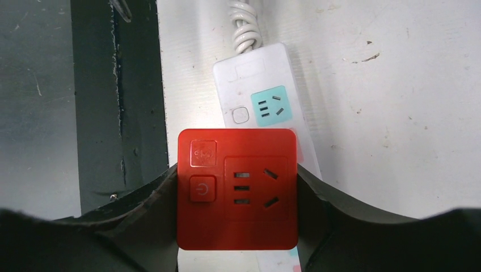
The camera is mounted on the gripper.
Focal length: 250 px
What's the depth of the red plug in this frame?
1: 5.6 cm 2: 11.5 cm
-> 2
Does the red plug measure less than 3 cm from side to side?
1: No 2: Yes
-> 1
